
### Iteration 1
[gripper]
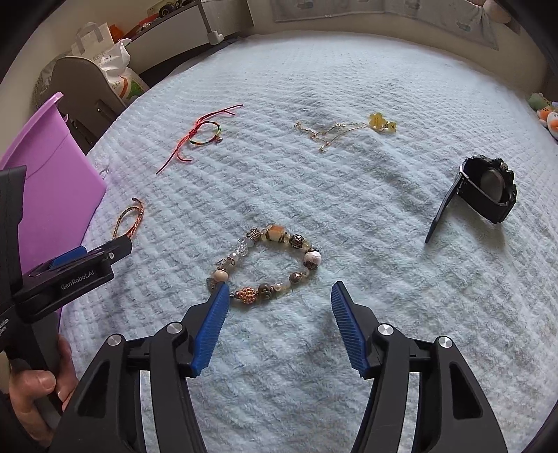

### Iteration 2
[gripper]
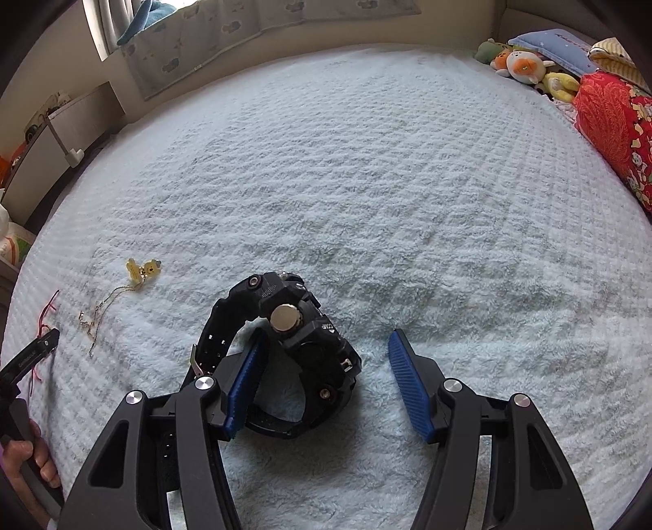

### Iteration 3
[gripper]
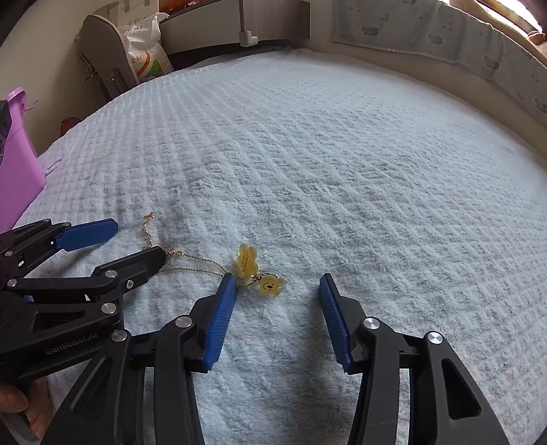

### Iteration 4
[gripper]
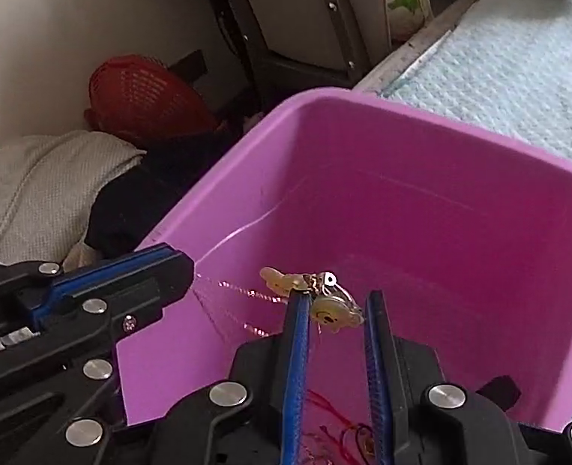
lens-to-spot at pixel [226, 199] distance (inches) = 12.5
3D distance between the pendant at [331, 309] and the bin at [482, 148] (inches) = 8.5
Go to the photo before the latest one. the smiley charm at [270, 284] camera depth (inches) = 4.5
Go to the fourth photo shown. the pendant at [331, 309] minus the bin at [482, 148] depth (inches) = -6.5
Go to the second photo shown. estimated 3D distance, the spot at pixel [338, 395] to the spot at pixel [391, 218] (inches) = 4.2
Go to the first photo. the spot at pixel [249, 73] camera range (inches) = 13.8
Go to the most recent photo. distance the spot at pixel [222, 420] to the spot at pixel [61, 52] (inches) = 46.9
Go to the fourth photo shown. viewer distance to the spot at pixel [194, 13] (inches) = 48.7
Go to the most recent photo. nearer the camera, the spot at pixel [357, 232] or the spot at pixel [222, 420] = spot at pixel [222, 420]
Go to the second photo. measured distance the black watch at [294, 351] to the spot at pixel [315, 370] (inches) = 0.4
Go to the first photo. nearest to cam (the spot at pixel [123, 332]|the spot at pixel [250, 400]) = spot at pixel [250, 400]
